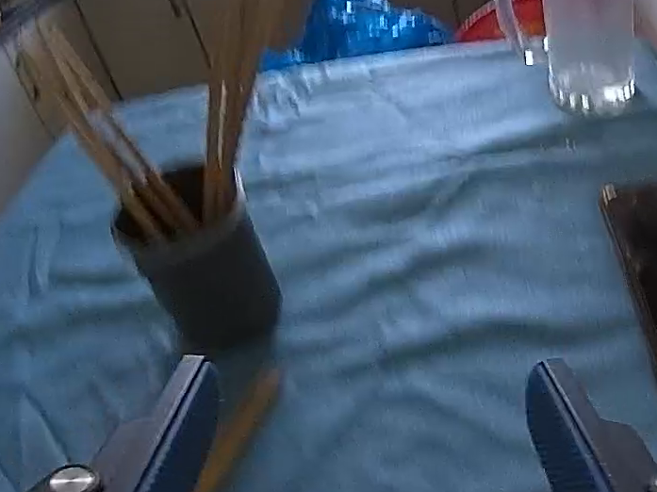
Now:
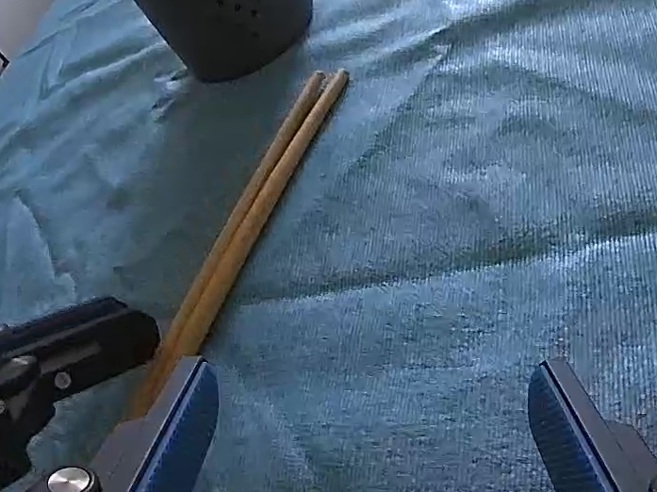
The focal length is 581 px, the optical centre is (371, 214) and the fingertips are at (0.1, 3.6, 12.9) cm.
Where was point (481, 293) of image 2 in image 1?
out of view
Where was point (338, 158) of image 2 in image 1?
[302, 444]
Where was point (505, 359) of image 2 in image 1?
out of view
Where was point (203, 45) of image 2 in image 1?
[196, 324]
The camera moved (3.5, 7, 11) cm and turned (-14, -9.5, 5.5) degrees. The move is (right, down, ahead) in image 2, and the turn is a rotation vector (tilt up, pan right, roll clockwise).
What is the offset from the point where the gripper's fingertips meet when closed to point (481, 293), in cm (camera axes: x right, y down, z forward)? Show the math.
Same point in image 1: out of view, so can't triangulate
Depth by eye ≈ 15.7 cm
Right of the camera = (x − centre x) × depth ÷ focal length = (481 − 371) × 15.7 ÷ 581 = 3.0 cm
Down from the camera = (y − centre y) × depth ÷ focal length = (293 − 214) × 15.7 ÷ 581 = 2.1 cm
From the fingertips = (right, down, depth) − fingertips = (3.0, 2.1, 15.7) − (0.1, 3.6, 12.9) = (2.9, -1.5, 2.8) cm
Between the fingers? no
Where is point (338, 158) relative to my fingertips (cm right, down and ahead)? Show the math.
Same point in image 1: (302, 444)
Lens distortion: too large to triangulate
Depth by eye ≈ 21.0 cm
Right of the camera = (x − centre x) × depth ÷ focal length = (338 − 371) × 21.0 ÷ 581 = -1.2 cm
Down from the camera = (y − centre y) × depth ÷ focal length = (158 − 214) × 21.0 ÷ 581 = -2.0 cm
From the fingertips = (right, down, depth) − fingertips = (-1.2, -2.0, 21.0) − (0.1, 3.6, 12.9) = (-1.3, -5.6, 8.1) cm
Between the fingers? no
